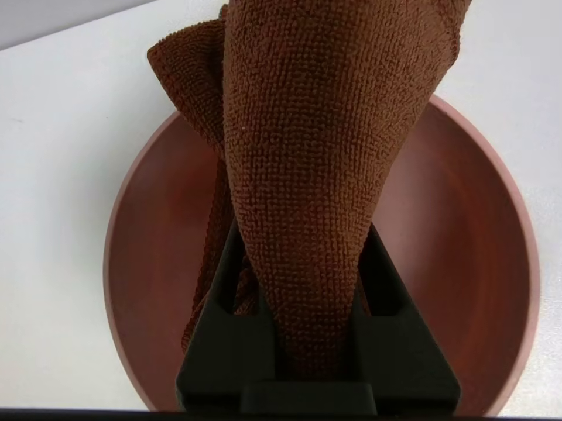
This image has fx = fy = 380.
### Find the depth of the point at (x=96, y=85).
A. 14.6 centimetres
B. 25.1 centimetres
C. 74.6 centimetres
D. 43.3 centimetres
B

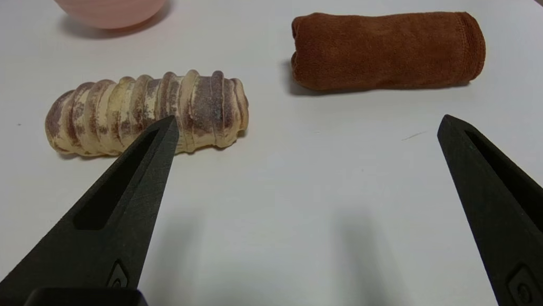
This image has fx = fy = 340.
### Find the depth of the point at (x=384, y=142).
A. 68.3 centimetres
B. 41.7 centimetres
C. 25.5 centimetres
C

